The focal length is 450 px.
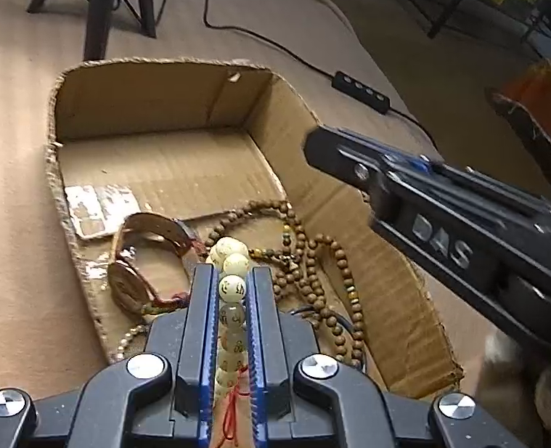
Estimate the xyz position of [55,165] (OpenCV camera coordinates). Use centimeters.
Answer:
(-10.5, -2.6, 19.6)

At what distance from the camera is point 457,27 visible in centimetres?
192.6

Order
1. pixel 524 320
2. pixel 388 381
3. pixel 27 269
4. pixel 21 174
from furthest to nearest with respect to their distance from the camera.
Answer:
1. pixel 388 381
2. pixel 21 174
3. pixel 27 269
4. pixel 524 320

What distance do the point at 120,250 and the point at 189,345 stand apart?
0.511ft

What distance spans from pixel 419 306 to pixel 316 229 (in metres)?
0.09

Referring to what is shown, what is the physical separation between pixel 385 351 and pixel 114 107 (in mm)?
239

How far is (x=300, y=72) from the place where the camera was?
1.482 feet

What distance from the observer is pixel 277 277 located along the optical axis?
286 mm

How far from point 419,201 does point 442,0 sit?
8.123ft

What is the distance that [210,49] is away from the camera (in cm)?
41.1

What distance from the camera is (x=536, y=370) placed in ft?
0.41

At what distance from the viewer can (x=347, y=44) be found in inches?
21.73

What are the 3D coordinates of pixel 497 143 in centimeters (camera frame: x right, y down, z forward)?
(77.8, -25.5, 140.4)

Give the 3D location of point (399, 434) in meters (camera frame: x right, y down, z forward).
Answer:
(0.022, 0.038, 0.071)

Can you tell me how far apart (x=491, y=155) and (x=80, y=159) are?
1.36 m

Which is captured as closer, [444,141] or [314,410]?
[314,410]

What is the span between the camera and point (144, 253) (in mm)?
257

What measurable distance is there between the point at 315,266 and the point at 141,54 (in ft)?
0.79

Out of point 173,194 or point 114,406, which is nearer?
point 114,406

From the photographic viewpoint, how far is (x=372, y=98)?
467mm

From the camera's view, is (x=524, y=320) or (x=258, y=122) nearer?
(x=524, y=320)

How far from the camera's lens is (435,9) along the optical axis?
1.91 metres

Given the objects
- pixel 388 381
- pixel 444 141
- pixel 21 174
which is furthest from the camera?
pixel 444 141
